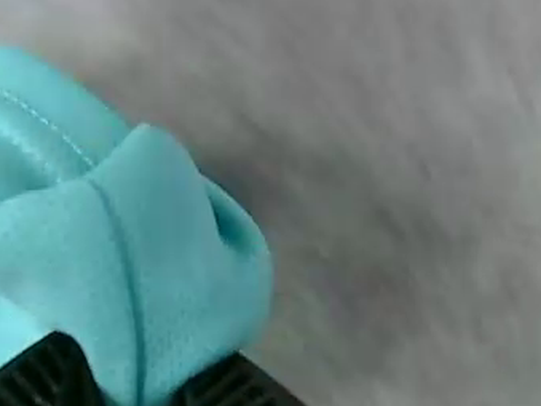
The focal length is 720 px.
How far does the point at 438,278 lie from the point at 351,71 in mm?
77

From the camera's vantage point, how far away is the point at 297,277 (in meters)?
0.26

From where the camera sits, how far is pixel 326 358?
25.8 cm

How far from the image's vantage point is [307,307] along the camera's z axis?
0.26 metres

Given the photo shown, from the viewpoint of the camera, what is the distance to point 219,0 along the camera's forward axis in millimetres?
253

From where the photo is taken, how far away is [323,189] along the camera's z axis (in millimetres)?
256

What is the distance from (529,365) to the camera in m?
0.26

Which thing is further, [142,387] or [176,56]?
[176,56]

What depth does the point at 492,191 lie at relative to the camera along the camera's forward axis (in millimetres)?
261

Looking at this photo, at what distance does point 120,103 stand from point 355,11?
0.09m

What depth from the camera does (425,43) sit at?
10.19 inches

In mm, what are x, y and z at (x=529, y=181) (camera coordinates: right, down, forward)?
(86, -7, 262)

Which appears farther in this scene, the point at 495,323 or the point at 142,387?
the point at 495,323

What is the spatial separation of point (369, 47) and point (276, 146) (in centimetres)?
4.6

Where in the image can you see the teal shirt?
(98, 234)

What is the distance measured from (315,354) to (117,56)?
124 millimetres

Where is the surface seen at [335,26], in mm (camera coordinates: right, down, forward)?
(22, -60, 256)
